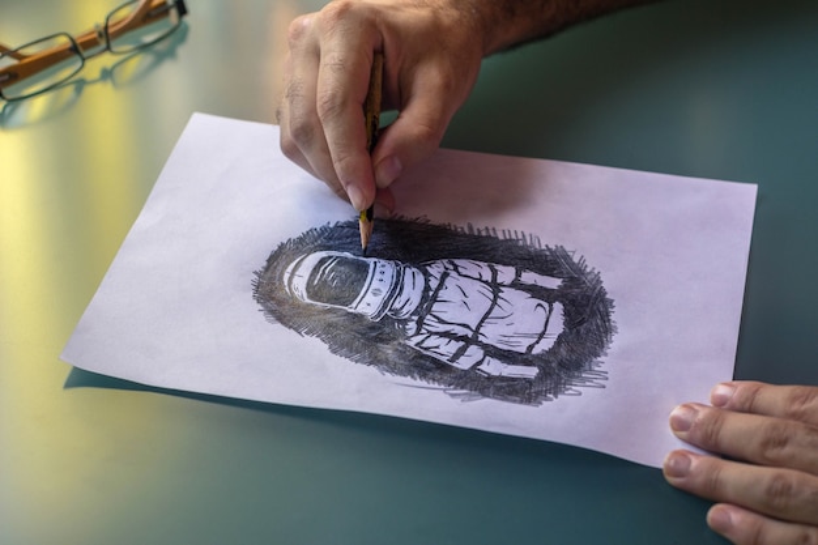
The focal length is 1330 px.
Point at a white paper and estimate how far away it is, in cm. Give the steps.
Position in the image: (502, 198)
Endpoints: (110, 276), (737, 297)
Size in the image = √((737 - 110)² + (297 - 276)²) = 627 px
Physical size ≈ 28.5 cm
Distance = focal length × physical size / size in the image = 1330 × 28.5 / 627 = 60.5 cm
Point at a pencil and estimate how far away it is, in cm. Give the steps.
Position in the image: (371, 141)
Endpoints: (363, 254), (376, 52)
Size in the image = √((376 - 363)² + (254 - 52)²) = 202 px
Physical size ≈ 9.6 cm
Distance = focal length × physical size / size in the image = 1330 × 9.6 / 202 = 63.2 cm
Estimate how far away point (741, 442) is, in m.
0.537
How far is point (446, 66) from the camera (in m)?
0.661
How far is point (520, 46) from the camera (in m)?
0.735
